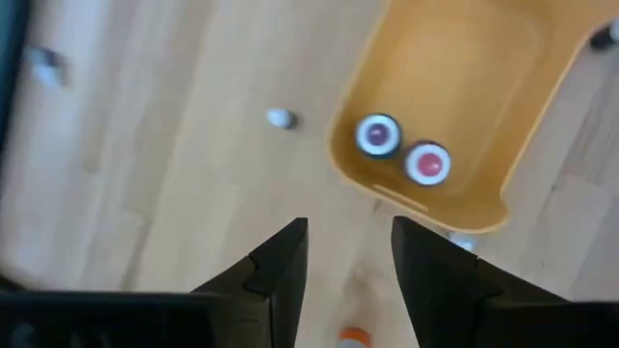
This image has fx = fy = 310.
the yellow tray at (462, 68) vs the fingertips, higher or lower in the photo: higher
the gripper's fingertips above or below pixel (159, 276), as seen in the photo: above
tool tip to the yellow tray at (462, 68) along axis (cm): 21.2
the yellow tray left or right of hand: right
